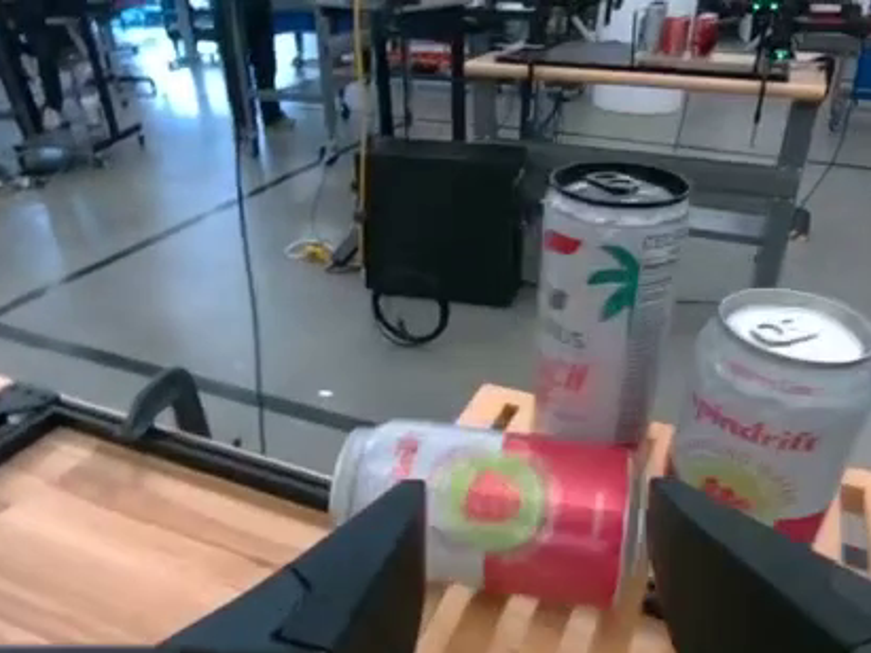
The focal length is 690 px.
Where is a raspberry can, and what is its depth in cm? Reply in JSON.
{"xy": [530, 526], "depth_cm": 27.1}
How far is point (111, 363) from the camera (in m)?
2.31
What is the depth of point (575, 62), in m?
2.37
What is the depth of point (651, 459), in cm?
37.5
